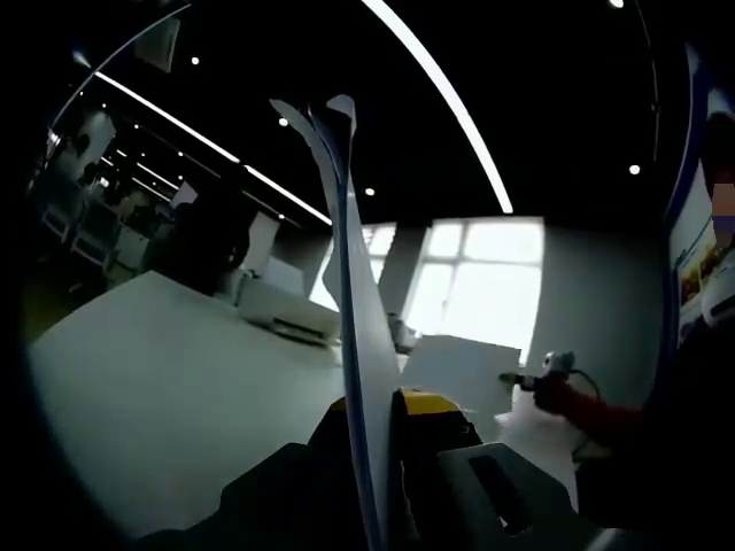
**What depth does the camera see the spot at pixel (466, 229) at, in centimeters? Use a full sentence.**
From where the picture was taken, the spot at pixel (466, 229) is about 319.1 cm away.

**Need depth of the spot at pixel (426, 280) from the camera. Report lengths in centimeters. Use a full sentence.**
From the lens, the spot at pixel (426, 280) is about 326.0 cm away.

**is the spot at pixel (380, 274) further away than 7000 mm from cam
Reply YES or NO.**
NO

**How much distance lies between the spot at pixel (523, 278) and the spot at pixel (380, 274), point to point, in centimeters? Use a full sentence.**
The spot at pixel (380, 274) lies at a distance from the spot at pixel (523, 278) of about 211.3 cm.

